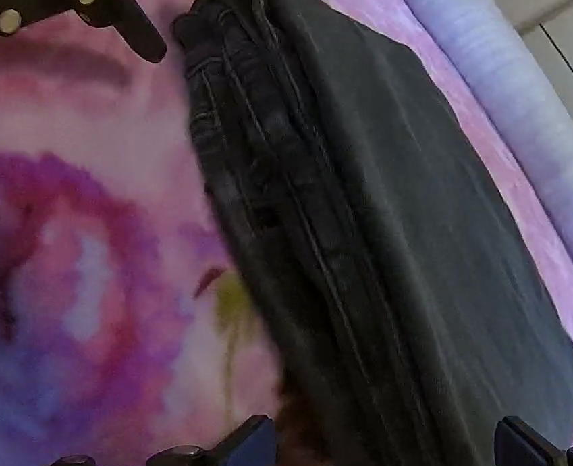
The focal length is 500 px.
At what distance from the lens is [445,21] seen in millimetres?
760

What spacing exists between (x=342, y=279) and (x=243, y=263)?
41mm

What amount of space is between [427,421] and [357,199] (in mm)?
81

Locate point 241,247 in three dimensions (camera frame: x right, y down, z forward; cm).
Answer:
(-1.7, 0.5, 19.5)

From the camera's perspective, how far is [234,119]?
8.32 inches

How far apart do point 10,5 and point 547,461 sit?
0.662 ft

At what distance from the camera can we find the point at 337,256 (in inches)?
6.97

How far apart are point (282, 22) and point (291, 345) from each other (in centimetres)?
13.8

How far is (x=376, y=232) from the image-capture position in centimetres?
17.2

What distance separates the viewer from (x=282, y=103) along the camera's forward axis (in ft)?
0.658

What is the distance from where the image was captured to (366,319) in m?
0.169

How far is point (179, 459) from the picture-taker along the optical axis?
0.084 metres

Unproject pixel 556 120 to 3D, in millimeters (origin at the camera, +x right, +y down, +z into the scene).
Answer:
(425, -197, 717)

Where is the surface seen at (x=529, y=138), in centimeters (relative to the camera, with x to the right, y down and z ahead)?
(37.2, -16.0, 71.4)

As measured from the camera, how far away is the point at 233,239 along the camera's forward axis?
197mm

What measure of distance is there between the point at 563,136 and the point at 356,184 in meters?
0.688

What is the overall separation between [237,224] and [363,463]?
10.3 centimetres

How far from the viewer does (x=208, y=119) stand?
0.712 feet
